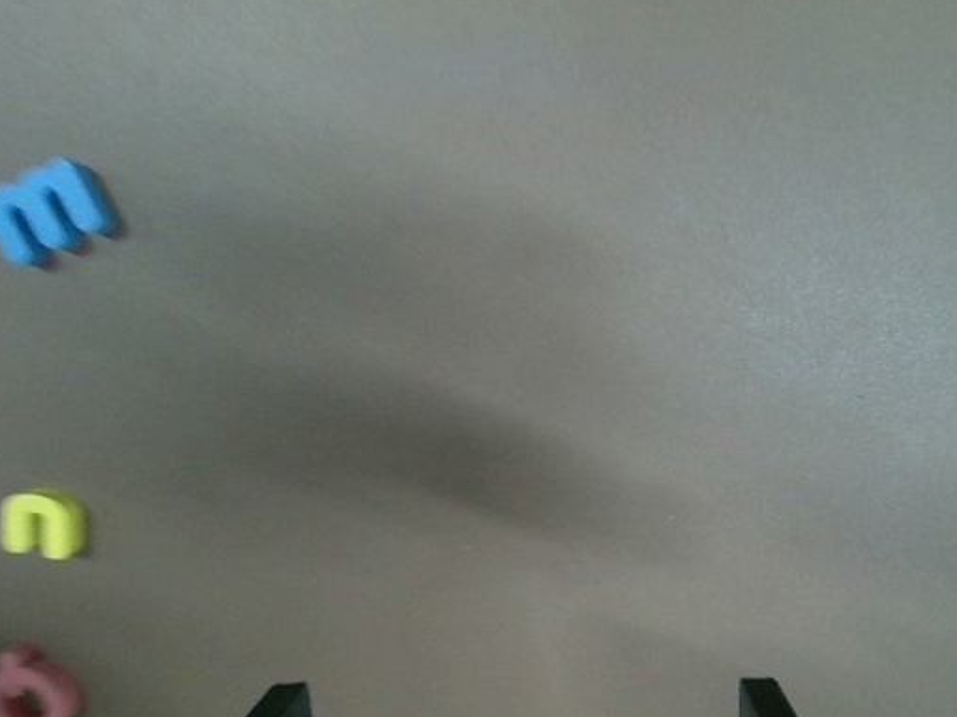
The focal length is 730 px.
Increasing the gripper's distance from the small blue letter near (57, 203) requires a lateral move to the right.
Considering only the image's vertical axis, the way the small blue letter near (57, 203) lies from the yellow letter near (44, 517) is up.
On the horizontal axis of the image, the gripper is positioned relative to the yellow letter near (44, 517) on the right.
